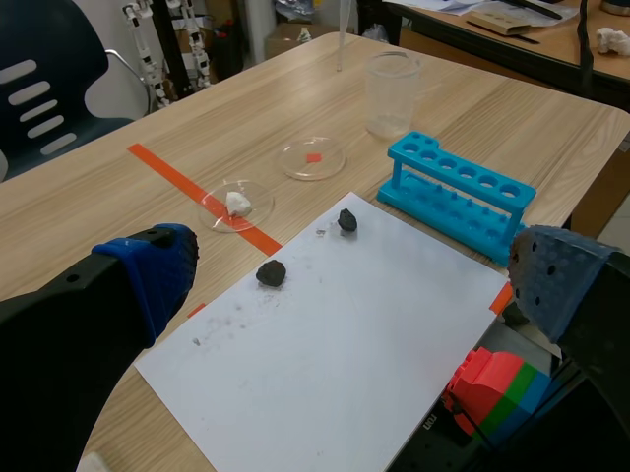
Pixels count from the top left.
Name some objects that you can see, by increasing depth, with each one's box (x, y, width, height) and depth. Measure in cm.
white paper sheet: [136, 194, 370, 278]; 32.5 cm
black rock: [256, 260, 30, 27]; 37.8 cm
black rock: [338, 208, 19, 24]; 42.4 cm
blue test tube rack: [377, 132, 159, 134]; 42.7 cm
white rock: [225, 192, 26, 25]; 45.4 cm
clear petri dish: [199, 180, 76, 53]; 45.8 cm
clear plastic beaker: [366, 51, 54, 88]; 49.2 cm
clear petri dish: [279, 137, 67, 44]; 53.0 cm
dark blue chair: [0, 0, 133, 179]; 98.3 cm
cardboard box: [172, 17, 41, 37]; 216.9 cm
cardboard box: [265, 24, 88, 35]; 217.2 cm

